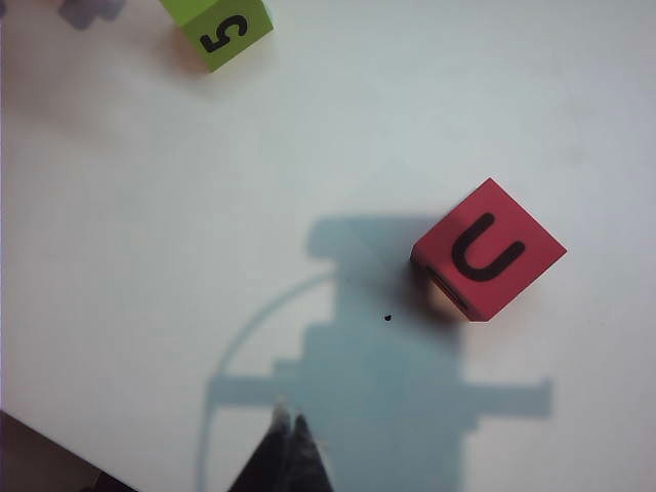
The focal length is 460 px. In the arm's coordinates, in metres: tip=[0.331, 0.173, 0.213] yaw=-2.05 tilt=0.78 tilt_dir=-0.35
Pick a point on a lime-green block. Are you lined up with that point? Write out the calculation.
Lime-green block: at (217, 25)
Where the gripper would land if lowered straight down: (359, 376)
Error right in the picture ≈ -0.084 m
Error up in the picture ≈ 0.204 m
Picture right, in the arm's axes = (cos(yaw), sin(yaw)) = (cos(-2.05), sin(-2.05)) = (-0.461, -0.887)
Picture up, in the arm's axes = (-sin(yaw), cos(yaw)) = (0.887, -0.461)
Move = error right × picture right + error up × picture up = -0.084 × (-0.461, -0.887) + 0.204 × (0.887, -0.461) = (0.220, -0.020) m
Goal = tip + move = (0.331, 0.173) + (0.220, -0.020) = (0.551, 0.153) m
Distance to move = √(0.220² + (-0.020)²) = 0.221 m
Lined up (within 0.02 m)? 0.221 ≥ 0.02, so no
